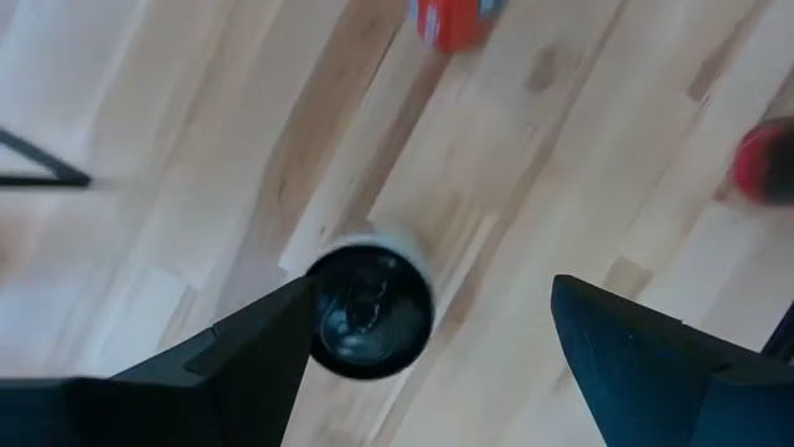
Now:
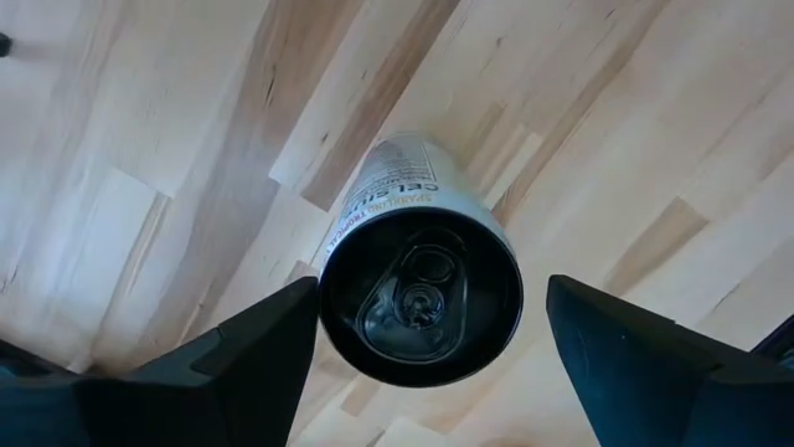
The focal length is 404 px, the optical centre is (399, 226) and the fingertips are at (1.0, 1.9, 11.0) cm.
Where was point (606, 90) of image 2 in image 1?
[539, 176]
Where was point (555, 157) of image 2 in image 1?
[508, 232]
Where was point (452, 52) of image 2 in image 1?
[416, 158]
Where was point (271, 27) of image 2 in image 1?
[280, 150]
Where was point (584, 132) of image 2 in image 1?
[528, 210]
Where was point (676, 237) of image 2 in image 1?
[628, 291]
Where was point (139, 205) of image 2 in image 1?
[172, 296]
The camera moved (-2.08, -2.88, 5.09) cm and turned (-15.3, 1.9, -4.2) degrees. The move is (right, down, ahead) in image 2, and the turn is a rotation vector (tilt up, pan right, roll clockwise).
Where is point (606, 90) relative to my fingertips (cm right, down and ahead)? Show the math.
In image 1: (539, 176)
Lens distortion: small
Without the rotation = (539, 176) rotated by (15.3, -1.9, 4.2) degrees = (541, 72)
Shift in x = 541 - 606 = -65 px
Pixels from centre = 541 - 399 = 142 px
Depth = (focal length * move right - pixels from centre * move ahead) / shift = (404 * (-2.08) - 142 * 5.09) / (-65) = (-840.32 - 722.78) / (-65) = -1563.1 / (-65) = 24.0 cm
Right of the camera ~ 12.4 cm
Down from the camera ~ -8.2 cm
Offset = (right, down, depth) - fingertips = (12.4, -8.2, 24.0) - (1.0, 1.9, 11.0) = (11.4, -10.1, 13.0) cm
Would the fingertips close on that exact spot? no
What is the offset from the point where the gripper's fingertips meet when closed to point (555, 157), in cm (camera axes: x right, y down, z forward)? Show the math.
In image 1: (508, 232)
Lens distortion: small
Without the rotation = (508, 232) rotated by (15.3, -1.9, 4.2) degrees = (500, 130)
Shift in x = 500 - 555 = -55 px
Pixels from centre = 500 - 399 = 101 px
Depth = (focal length * move right - pixels from centre * move ahead) / shift = (404 * (-2.08) - 101 * 5.09) / (-55) = (-840.32 - 514.09) / (-55) = -1354.41 / (-55) = 24.6 cm
Right of the camera = (x - centre x) * depth / focal length = (555 - 399) * 24.6 / 404 = 9.5 cm
Down from the camera = (y - centre y) * depth / focal length = (157 - 226) * 24.6 / 404 = -4.2 cm
Offset = (right, down, depth) - fingertips = (9.5, -4.2, 24.6) - (1.0, 1.9, 11.0) = (8.5, -6.1, 13.6) cm
Would the fingertips close on that exact spot? no
